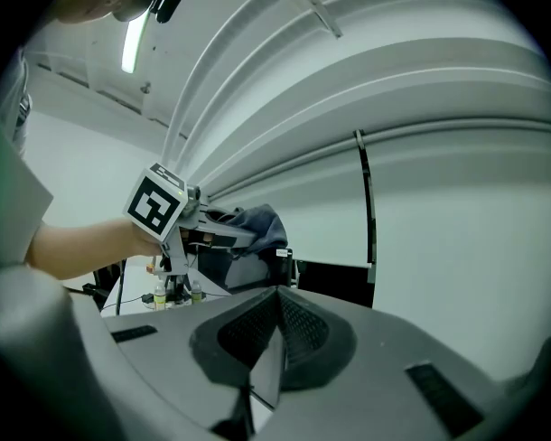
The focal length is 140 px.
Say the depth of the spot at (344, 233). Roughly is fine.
That's 531mm.

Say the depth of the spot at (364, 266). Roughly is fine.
I'd estimate 448mm.

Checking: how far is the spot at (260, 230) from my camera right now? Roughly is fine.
About 226mm from the camera.

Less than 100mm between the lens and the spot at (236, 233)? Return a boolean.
false

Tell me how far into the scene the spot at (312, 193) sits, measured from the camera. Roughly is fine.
It's 681mm away.

